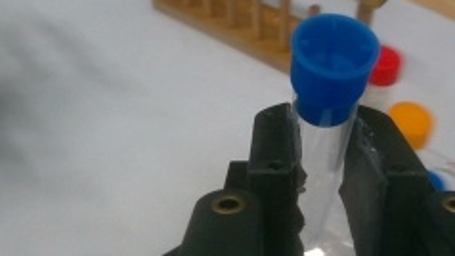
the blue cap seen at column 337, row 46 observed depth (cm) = 7
